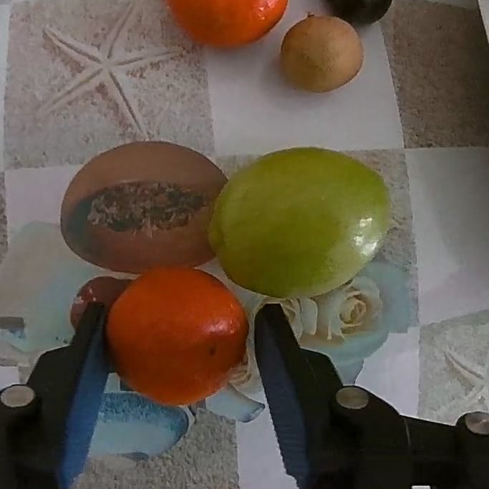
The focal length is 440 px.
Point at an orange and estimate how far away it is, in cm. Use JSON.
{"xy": [177, 325], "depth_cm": 9.7}
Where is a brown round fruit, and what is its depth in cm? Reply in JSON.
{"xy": [321, 54], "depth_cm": 11.8}
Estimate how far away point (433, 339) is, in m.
0.132
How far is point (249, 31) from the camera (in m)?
0.120
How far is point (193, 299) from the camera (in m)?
0.101
